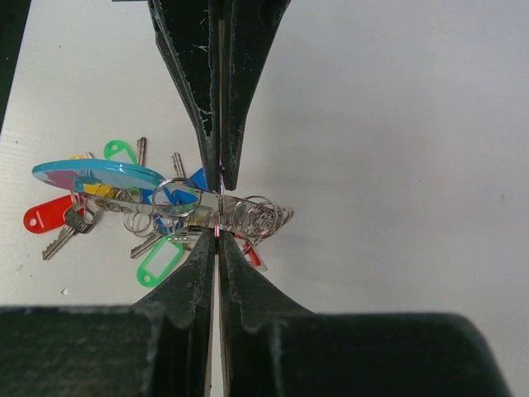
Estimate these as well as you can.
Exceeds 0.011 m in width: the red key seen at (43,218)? Yes.
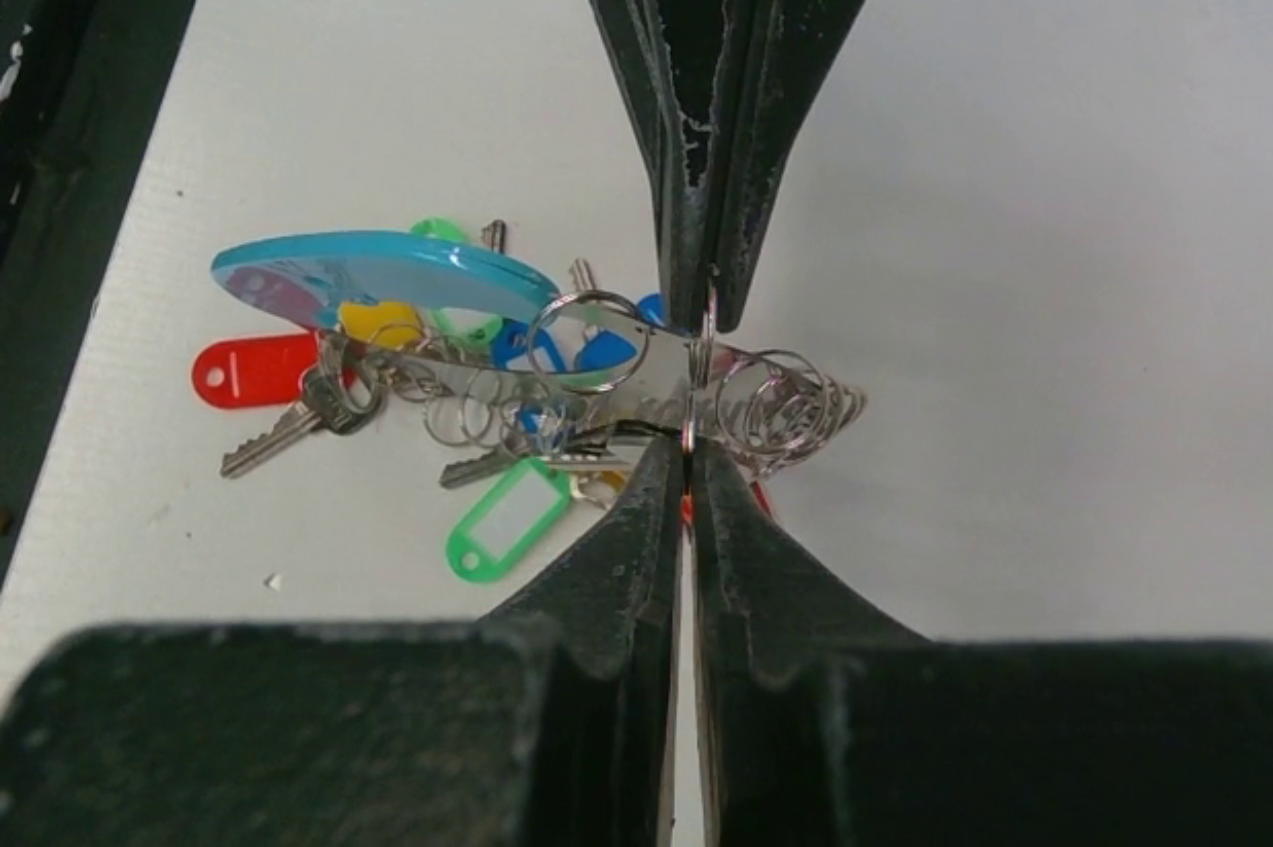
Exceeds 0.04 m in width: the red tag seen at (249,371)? No.
